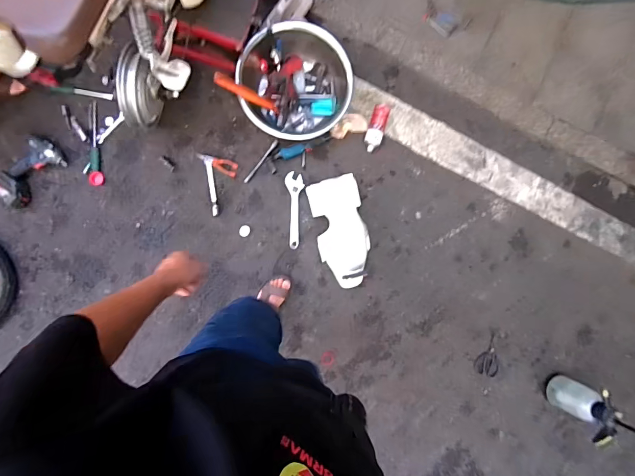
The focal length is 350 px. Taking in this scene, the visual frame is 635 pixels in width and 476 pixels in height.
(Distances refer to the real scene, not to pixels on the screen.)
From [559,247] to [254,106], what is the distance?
1385 millimetres

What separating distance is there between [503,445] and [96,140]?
197.1cm

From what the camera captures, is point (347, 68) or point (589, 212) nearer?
point (347, 68)

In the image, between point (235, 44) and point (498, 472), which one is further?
point (498, 472)

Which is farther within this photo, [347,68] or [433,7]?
[433,7]

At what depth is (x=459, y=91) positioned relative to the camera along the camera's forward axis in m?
1.49

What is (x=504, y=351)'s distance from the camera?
4.840 feet

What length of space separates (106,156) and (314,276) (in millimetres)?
868

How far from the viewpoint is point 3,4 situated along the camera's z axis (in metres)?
0.66

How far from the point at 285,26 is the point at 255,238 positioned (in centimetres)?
75.4

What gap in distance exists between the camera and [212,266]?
1.32 m

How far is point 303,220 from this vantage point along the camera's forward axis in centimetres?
137.1

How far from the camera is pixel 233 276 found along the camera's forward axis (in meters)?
1.35

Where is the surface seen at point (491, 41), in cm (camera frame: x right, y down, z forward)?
(72.2, -81.6, 145.7)

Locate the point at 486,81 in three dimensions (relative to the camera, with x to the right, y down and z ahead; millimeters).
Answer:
(708, -654, 1472)

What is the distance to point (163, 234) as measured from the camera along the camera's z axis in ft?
4.31

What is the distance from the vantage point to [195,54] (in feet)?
3.93

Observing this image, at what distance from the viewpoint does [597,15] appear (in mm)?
1469

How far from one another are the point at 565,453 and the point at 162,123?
2.12 m

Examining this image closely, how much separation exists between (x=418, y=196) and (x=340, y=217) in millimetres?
367

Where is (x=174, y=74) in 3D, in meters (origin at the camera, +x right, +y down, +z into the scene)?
(-0.408, -0.467, 1.019)
